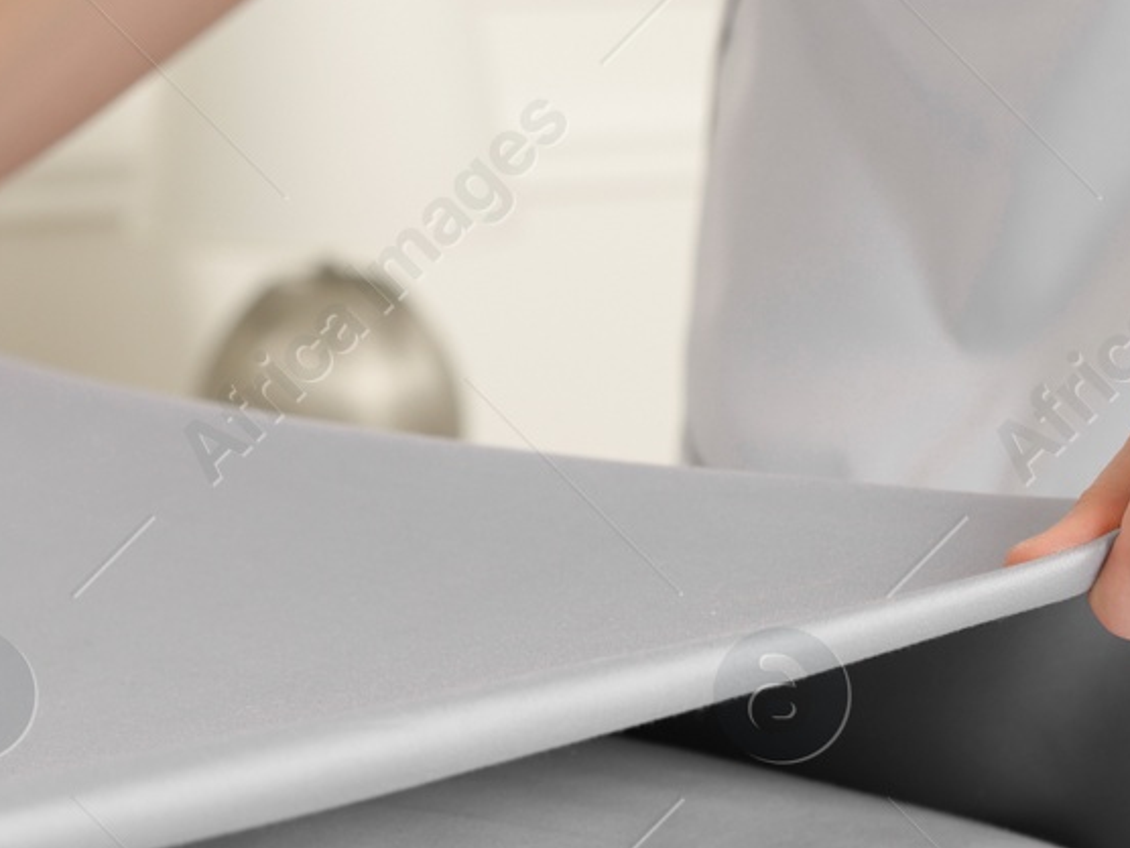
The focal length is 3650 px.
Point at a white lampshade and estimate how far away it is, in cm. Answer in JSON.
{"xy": [322, 110], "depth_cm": 250.6}
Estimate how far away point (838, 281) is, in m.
1.349
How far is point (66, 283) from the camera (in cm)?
277.3
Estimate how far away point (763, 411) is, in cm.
136.4
